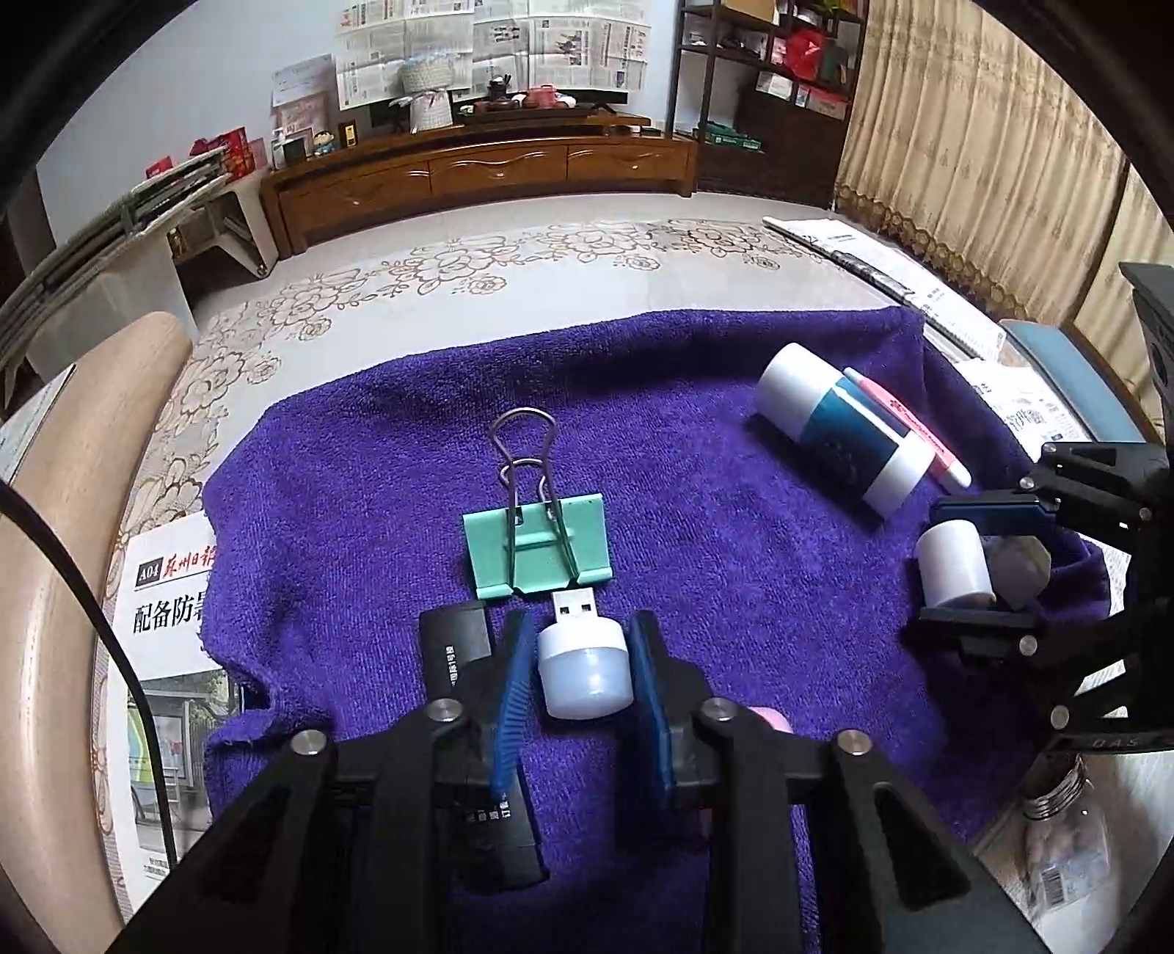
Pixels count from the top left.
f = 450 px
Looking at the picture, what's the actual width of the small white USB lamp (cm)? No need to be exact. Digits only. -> 2
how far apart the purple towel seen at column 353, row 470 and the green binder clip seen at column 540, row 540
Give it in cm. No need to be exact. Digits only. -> 7
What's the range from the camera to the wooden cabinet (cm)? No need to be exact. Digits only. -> 144
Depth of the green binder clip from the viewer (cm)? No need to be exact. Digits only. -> 13
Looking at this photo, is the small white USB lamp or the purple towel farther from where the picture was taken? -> purple towel
